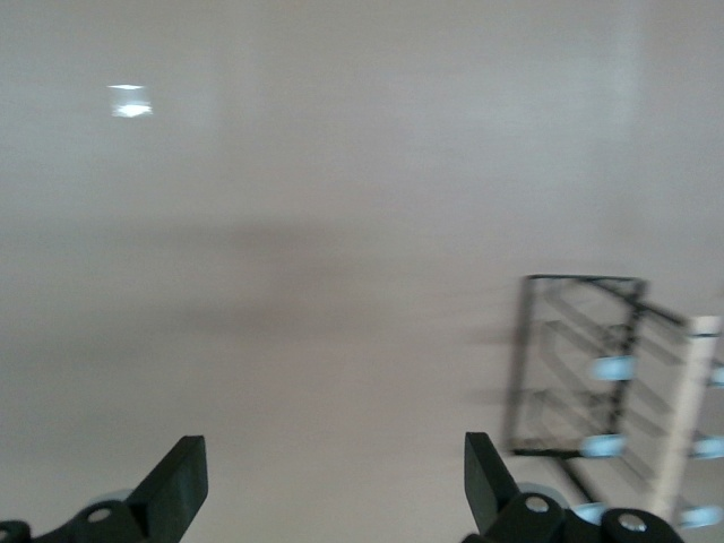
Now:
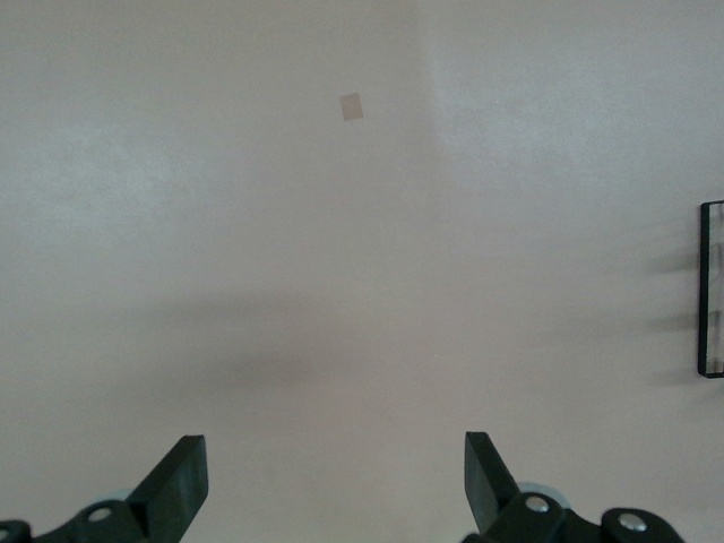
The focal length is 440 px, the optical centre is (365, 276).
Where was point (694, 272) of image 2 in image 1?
[511, 346]
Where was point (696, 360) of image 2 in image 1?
[504, 435]
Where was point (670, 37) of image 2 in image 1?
[507, 88]
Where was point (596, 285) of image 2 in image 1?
[406, 348]
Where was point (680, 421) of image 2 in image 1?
hidden
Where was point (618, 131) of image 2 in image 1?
[443, 184]
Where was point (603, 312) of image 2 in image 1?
[411, 377]
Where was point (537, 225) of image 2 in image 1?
[346, 276]
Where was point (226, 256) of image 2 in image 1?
out of view
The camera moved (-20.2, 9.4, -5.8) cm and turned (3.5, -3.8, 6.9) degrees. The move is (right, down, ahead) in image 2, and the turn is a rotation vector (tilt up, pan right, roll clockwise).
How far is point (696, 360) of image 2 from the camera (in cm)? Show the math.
In image 1: (504, 435)
Lens distortion: small
With the camera's turn undone = (504, 435) rotated by (-3.5, 3.8, -6.9) degrees = (561, 450)
Disparity in x = 561 - 696 = -135 px
Pixels from centre = 561 - 365 = 196 px
Depth = (focal length * move right - pixels from centre * move ahead) / disparity = (440 * (-20.2) - 196 * (-5.8)) / (-135) = (-8888 - (-1136.8)) / (-135) = -7751.2 / (-135) = 57.4 cm
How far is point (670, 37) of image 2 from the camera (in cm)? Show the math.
In image 1: (507, 88)
Lens distortion: small
With the camera's turn undone = (507, 88) rotated by (-3.5, 3.8, -6.9) degrees = (514, 98)
Disparity in x = 514 - 670 = -156 px
Pixels from centre = 514 - 365 = 149 px
Depth = (focal length * move right - pixels from centre * move ahead) / disparity = (440 * (-20.2) - 149 * (-5.8)) / (-156) = (-8888 - (-864.2)) / (-156) = -8023.8 / (-156) = 51.4 cm
